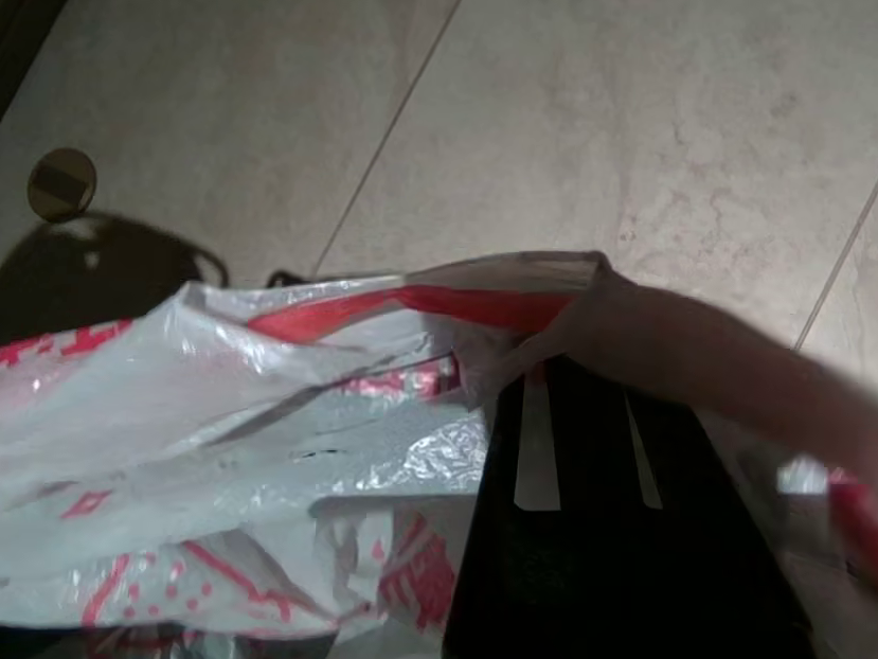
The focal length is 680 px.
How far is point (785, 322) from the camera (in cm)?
41.4
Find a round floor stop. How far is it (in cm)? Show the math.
Pixel: (61, 182)
Opposite edges: (61, 147), (61, 223)
Apparent size = 223 − 147 = 76 px
Actual size ≈ 5.9 cm
Distance from the camera = focal length × actual size ÷ apparent size = 680 × 5.9 ÷ 76 = 52.8 cm
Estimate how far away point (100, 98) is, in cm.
51.8
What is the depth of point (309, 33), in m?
0.490
